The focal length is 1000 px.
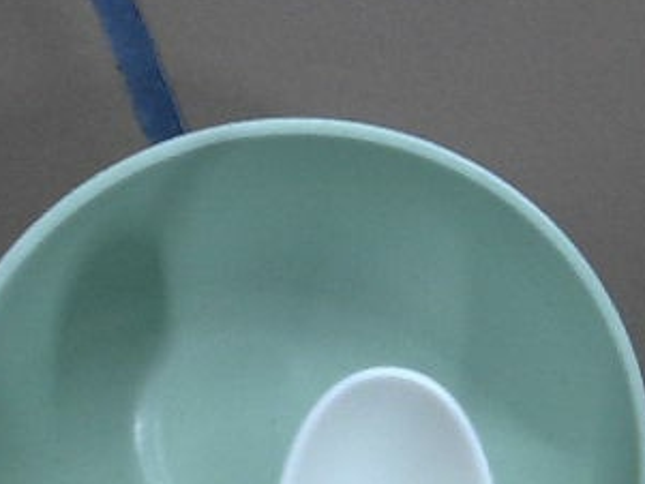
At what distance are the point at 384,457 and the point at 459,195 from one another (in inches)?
2.06

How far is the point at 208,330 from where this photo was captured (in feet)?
0.72

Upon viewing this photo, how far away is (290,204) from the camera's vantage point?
20.1 centimetres

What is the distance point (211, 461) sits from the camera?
219mm

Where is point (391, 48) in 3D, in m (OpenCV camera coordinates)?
(0.016, -0.044, 0.235)

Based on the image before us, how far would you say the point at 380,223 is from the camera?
0.20 m

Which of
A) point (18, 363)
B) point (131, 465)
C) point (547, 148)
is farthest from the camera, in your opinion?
point (547, 148)

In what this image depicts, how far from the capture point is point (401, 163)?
18.7 centimetres

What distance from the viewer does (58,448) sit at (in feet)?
0.67

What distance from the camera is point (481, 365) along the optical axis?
0.703 ft

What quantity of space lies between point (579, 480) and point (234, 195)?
9.0cm

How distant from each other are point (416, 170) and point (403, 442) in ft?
0.17

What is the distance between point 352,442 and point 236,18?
0.11 meters

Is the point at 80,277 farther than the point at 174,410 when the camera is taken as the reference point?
No

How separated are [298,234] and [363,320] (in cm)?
2.7

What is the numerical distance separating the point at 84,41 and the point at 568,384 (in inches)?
5.10

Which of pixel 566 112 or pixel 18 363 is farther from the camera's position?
pixel 566 112

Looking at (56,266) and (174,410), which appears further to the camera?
(174,410)

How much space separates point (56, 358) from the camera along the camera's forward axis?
20.0cm

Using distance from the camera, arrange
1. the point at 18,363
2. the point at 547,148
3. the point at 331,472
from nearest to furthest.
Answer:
the point at 331,472, the point at 18,363, the point at 547,148

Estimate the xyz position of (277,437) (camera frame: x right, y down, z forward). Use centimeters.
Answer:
(-1.0, 4.4, 22.1)

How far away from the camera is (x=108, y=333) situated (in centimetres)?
20.8

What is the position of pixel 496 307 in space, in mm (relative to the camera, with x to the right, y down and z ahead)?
(36, 13, 204)
